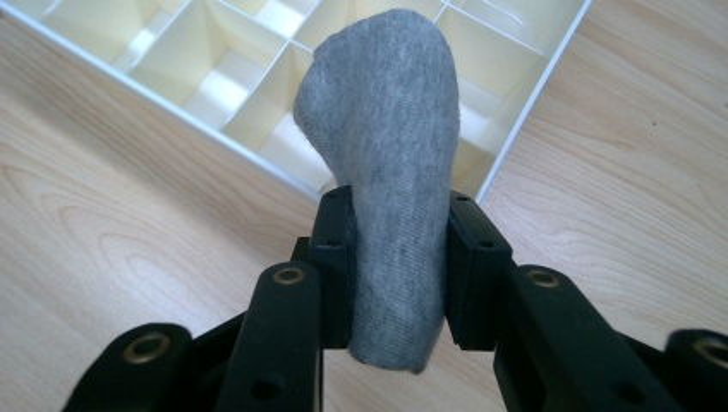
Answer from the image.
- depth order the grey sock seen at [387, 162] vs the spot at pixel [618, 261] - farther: The spot at pixel [618, 261].
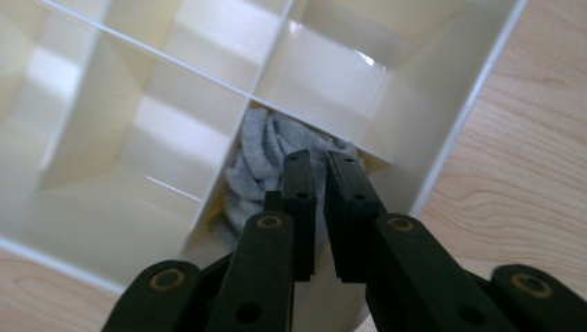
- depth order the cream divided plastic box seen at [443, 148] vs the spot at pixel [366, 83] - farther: The spot at pixel [366, 83].
